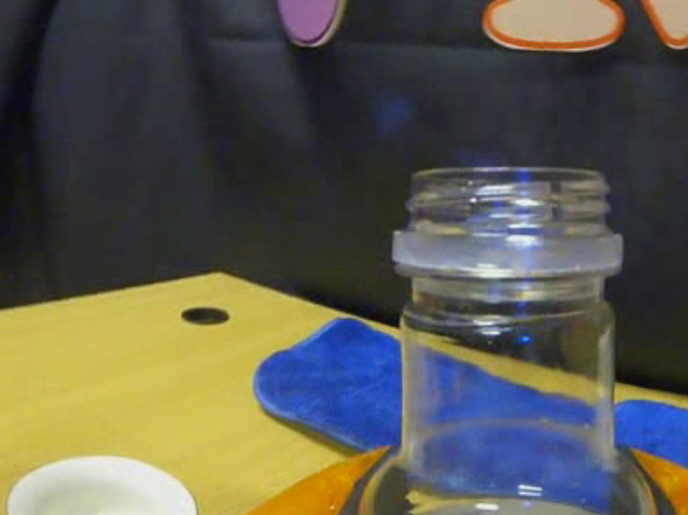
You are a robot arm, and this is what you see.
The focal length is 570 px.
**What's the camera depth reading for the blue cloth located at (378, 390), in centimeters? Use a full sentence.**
The blue cloth located at (378, 390) is at a depth of 43.7 centimeters.

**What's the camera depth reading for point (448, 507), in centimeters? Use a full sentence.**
Point (448, 507) is at a depth of 9.9 centimeters.

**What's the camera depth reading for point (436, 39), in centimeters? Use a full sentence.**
Point (436, 39) is at a depth of 53.0 centimeters.

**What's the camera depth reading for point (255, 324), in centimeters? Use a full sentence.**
Point (255, 324) is at a depth of 67.3 centimeters.

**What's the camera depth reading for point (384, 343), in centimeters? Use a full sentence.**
Point (384, 343) is at a depth of 54.8 centimeters.

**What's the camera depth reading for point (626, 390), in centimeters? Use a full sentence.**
Point (626, 390) is at a depth of 50.2 centimeters.

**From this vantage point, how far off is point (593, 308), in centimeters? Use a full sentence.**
Measured from the camera, point (593, 308) is 9.4 centimeters away.

